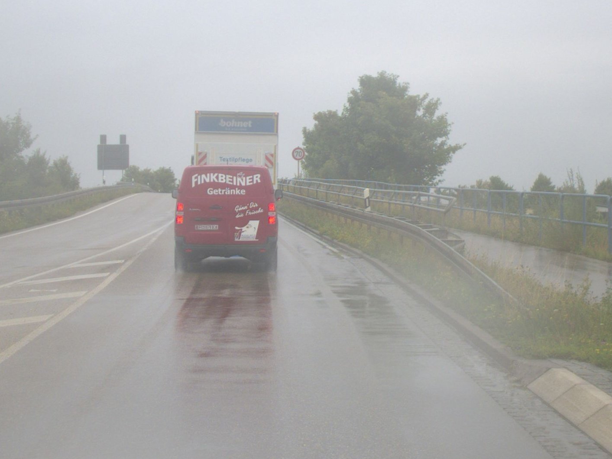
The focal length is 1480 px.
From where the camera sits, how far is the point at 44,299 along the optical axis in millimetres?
20753

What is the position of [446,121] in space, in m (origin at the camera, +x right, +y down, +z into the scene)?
(7.27, -5.56, 76.84)

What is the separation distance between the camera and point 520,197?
125 ft

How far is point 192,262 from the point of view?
25.6 m

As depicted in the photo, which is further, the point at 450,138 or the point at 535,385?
the point at 450,138

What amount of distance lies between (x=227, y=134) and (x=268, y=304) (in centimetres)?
1939

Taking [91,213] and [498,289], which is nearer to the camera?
[498,289]

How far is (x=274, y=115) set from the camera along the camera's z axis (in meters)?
44.5

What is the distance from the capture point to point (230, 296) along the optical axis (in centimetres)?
2558

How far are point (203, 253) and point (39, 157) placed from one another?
54491 millimetres

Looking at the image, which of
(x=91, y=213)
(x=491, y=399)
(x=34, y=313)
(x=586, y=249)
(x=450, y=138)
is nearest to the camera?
(x=491, y=399)

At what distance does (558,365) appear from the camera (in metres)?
12.7

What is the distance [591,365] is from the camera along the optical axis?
41.0ft

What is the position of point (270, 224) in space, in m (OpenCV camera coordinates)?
(-0.61, -0.08, 25.62)

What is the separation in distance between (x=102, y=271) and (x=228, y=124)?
59.7ft

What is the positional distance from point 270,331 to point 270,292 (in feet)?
2.16

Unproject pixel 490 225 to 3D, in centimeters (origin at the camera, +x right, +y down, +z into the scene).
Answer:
(519, -11, 4178)

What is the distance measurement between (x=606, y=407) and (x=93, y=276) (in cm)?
1643

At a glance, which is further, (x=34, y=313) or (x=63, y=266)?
(x=63, y=266)

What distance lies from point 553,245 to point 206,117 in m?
14.0

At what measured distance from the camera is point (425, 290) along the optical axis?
2210cm

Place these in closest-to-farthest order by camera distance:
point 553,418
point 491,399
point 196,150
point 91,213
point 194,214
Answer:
point 553,418, point 491,399, point 194,214, point 196,150, point 91,213

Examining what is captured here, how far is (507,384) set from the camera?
1245 cm
